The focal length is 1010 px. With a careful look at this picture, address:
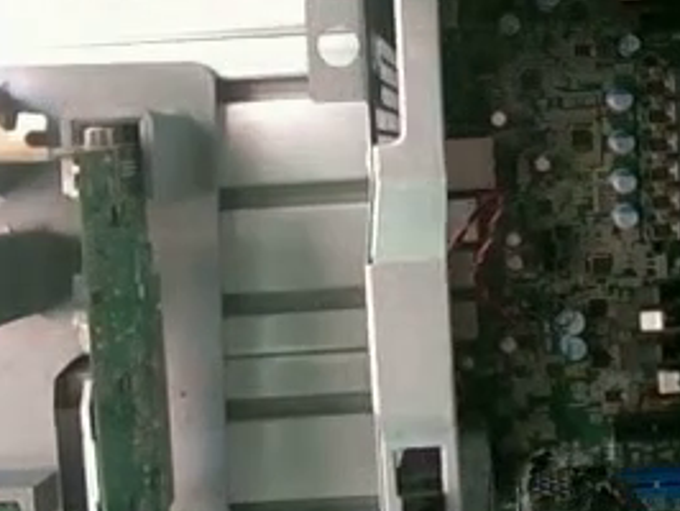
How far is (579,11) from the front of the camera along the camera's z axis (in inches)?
13.46

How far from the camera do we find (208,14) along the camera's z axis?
38.3 cm

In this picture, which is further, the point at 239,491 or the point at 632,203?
the point at 239,491

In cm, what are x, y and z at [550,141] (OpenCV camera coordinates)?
(7.4, -4.0, 34.8)

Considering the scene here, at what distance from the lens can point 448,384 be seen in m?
0.210

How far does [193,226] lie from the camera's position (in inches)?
15.23

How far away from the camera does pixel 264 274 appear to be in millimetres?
389

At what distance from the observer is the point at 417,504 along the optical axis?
0.215 m

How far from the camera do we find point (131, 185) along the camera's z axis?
34.3 centimetres

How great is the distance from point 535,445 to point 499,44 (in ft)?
0.473

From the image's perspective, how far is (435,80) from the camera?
22.0 cm

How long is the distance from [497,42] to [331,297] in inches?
4.48

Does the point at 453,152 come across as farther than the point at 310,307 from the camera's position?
No

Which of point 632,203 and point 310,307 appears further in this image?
point 310,307

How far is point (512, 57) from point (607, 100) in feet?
0.121

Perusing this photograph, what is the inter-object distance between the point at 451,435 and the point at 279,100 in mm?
200

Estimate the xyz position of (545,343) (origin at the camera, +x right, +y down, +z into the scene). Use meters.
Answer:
(0.073, 0.032, 0.356)

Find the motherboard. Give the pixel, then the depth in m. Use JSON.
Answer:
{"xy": [581, 159], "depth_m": 0.347}
